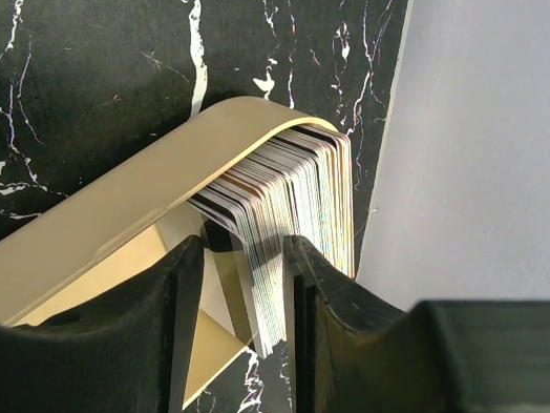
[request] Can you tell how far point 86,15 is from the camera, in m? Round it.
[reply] About 0.13 m.
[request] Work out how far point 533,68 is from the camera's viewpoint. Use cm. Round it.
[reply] About 25 cm.
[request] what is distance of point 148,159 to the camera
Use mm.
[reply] About 147 mm.
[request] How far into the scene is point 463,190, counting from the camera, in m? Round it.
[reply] About 0.31 m.
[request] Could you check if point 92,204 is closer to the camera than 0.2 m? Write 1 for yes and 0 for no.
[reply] 1
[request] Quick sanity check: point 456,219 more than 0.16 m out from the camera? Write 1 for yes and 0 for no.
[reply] 1
